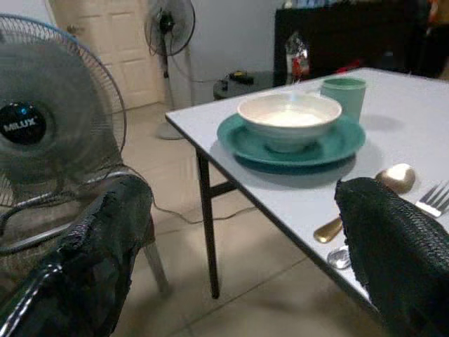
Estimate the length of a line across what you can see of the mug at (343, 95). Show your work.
Actual size ~ 7.5 cm
Edges: (320, 91), (363, 100)
Size in pixels = sqrt((363 - 320)**2 + (100 - 91)**2) = 44 px
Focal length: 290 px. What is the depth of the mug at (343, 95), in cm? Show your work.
Distance = focal length * actual size / size in pixels = 290 * 7.5 / 44 = 49.4 cm
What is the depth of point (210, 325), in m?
0.900
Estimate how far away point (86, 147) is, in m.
0.743
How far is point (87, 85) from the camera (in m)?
0.695
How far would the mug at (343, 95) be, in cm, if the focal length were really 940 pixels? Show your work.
Distance = focal length * actual size / size in pixels = 940 * 7.5 / 44 = 160.2 cm
